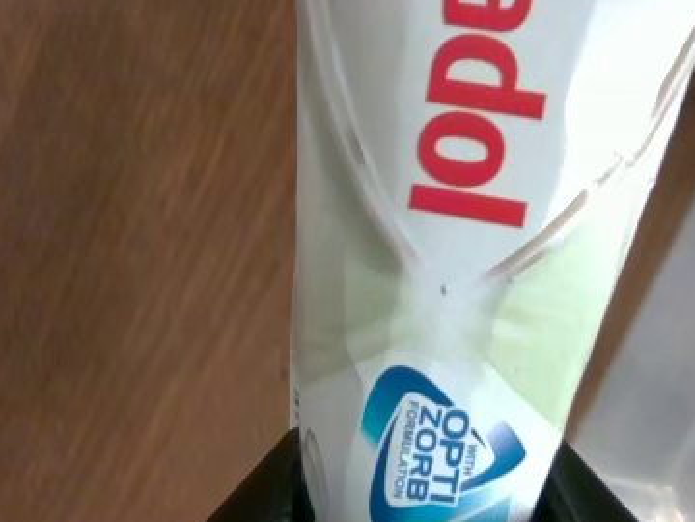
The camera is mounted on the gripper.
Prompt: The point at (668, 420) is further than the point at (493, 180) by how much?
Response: 0.160 m

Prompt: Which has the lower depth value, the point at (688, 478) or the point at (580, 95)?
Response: The point at (580, 95)

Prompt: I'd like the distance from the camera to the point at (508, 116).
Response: 0.060 m

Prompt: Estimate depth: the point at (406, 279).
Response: 0.065 m

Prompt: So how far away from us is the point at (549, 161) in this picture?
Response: 0.061 m

